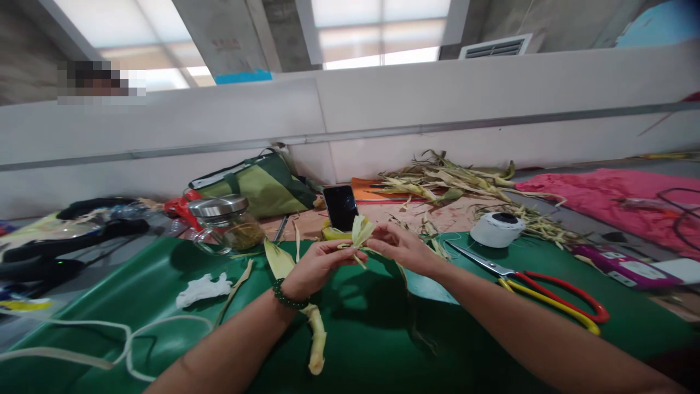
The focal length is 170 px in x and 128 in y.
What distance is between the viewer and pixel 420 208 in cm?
53.3

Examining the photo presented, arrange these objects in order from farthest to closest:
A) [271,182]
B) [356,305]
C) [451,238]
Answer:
[271,182]
[451,238]
[356,305]

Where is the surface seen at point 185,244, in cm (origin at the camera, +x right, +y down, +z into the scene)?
(-41.2, 15.2, 43.3)

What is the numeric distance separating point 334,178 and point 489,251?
590mm

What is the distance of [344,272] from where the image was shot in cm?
35.2

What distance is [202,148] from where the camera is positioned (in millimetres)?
611

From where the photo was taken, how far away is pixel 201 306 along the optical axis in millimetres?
317

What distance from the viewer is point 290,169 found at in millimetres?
674

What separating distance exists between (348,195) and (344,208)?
0.141 feet

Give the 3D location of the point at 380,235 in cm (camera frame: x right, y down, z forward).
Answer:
(5.8, 8.4, 29.9)

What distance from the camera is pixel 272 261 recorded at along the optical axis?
14.39 inches

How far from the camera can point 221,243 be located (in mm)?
405

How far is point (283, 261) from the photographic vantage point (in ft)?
1.200

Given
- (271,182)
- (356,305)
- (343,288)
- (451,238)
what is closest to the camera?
(356,305)

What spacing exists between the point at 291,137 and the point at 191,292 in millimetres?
582

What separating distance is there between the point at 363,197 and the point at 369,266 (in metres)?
0.339

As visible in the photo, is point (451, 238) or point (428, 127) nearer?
point (451, 238)

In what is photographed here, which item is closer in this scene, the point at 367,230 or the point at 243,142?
the point at 367,230

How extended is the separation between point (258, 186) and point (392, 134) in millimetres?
498

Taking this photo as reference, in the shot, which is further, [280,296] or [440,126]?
[440,126]

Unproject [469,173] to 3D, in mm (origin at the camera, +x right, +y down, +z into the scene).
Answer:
(447, -123, 620)

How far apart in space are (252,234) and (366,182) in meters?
0.486

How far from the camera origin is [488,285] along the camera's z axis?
210mm
